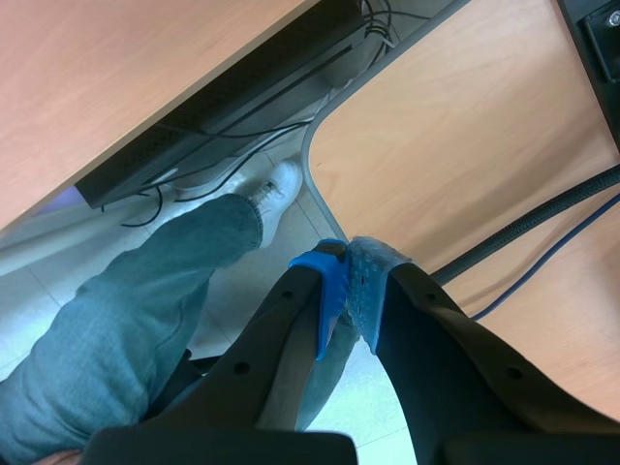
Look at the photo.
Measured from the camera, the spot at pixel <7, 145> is 37.9 cm away.
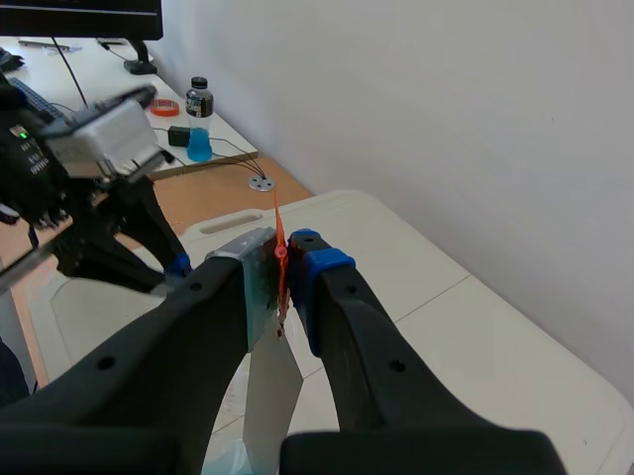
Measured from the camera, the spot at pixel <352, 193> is 71.8 cm away.
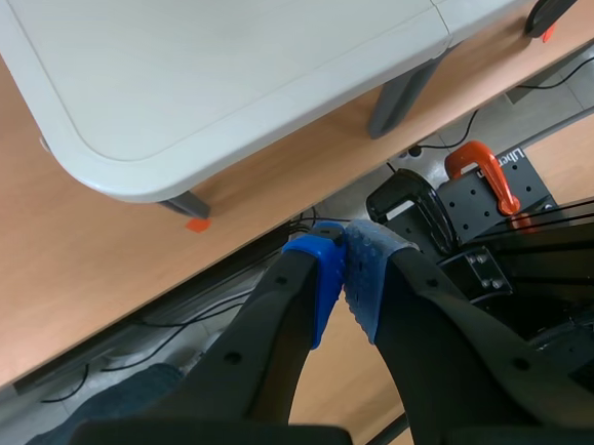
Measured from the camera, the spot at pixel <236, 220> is 48.3 cm away.
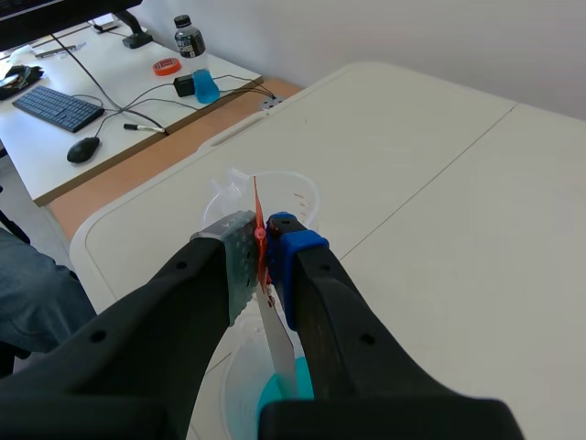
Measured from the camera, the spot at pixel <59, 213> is 80.4 cm away.
